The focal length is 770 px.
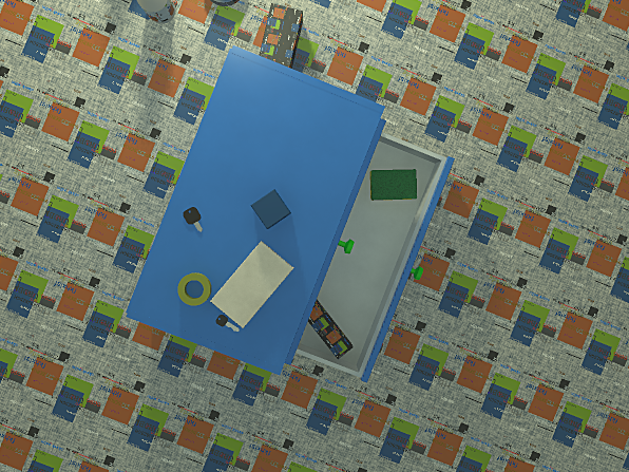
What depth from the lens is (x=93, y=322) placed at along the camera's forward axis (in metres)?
1.56

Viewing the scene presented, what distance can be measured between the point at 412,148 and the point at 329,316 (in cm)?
37.0

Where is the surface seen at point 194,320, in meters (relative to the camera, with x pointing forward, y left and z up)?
(1.323, 0.204, -0.144)

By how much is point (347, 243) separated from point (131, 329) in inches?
19.70

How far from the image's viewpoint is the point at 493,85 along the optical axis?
1.56 metres

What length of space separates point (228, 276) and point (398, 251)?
1.287 feet

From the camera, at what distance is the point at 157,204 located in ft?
5.12

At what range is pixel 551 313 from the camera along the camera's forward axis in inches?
61.79

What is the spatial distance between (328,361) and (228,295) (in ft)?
0.92

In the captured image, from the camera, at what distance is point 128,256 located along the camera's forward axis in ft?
5.13

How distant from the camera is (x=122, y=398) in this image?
5.145ft

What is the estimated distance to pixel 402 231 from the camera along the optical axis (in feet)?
5.08

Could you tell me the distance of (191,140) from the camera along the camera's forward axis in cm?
156.0

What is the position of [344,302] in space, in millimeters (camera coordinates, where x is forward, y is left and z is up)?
(1551, -61, -134)
